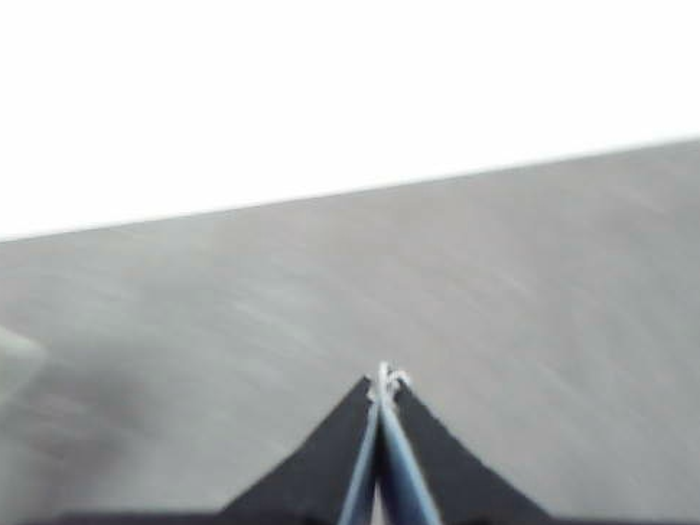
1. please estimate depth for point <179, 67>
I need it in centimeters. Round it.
Roughly 74 centimeters.
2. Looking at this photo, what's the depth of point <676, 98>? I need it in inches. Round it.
Roughly 28 inches.
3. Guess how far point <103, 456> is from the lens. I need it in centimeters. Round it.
Roughly 45 centimeters.
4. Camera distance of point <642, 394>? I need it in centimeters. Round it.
Roughly 40 centimeters.
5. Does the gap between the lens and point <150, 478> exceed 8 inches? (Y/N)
Y.
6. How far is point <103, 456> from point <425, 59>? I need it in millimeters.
Roughly 508 millimeters.
